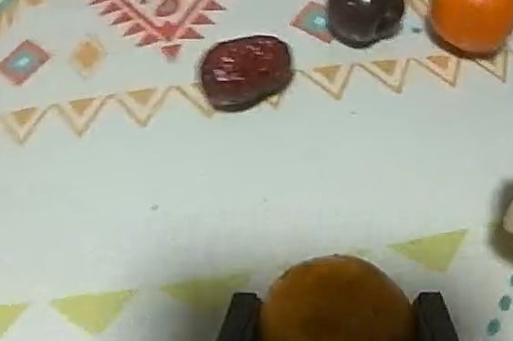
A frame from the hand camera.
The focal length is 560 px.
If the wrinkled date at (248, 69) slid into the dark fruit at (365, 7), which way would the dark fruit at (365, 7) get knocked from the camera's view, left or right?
Right.

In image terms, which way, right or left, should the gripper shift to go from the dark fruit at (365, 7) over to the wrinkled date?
Left.

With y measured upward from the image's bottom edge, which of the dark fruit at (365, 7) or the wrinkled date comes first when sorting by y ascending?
The wrinkled date.

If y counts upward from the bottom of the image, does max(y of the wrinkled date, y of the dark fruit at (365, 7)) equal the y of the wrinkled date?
No.

